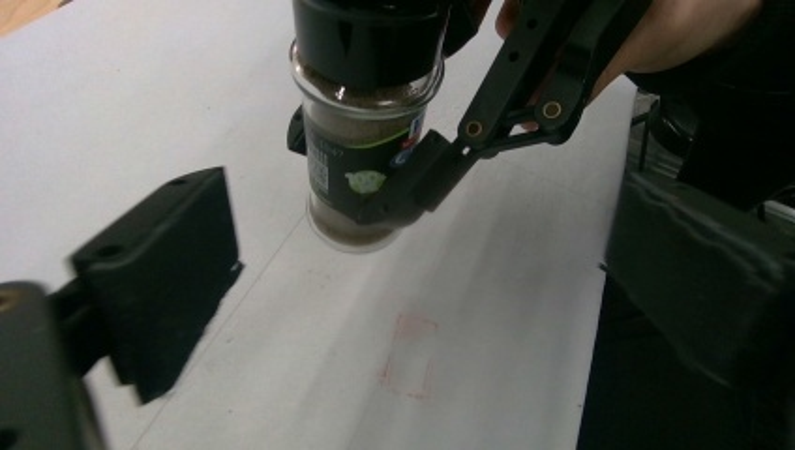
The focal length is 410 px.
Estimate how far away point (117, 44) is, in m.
0.338
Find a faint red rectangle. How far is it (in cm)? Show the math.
Position in the image: (407, 360)
Opposite edges: (402, 395), (418, 314)
Size in the image = √((418 − 402)² + (395 − 314)²) = 83 px
True size ≈ 4.6 cm
Distance from the camera = focal length × true size / size in the image = 410 × 4.6 / 83 = 22.7 cm
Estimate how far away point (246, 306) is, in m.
0.233
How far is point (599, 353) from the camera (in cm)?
24.4
